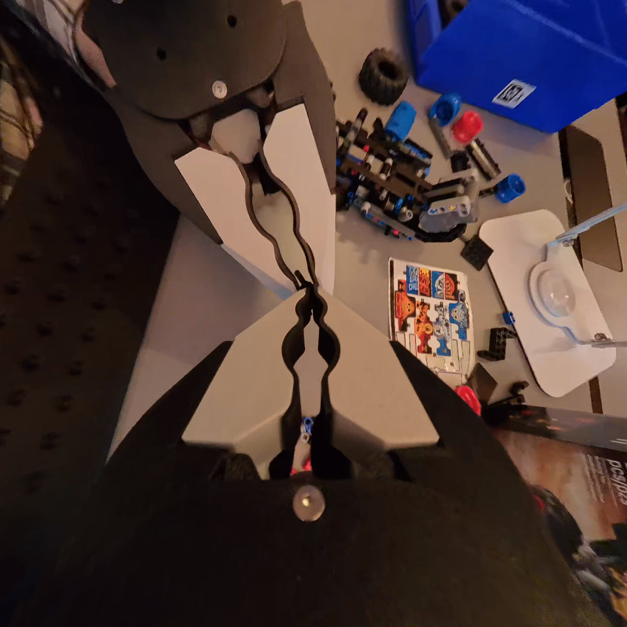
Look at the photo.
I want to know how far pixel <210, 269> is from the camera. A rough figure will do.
0.23 metres

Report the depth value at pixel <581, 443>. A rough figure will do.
0.19 metres

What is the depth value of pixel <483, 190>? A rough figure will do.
0.35 metres

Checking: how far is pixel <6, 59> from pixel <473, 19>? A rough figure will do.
0.41 metres

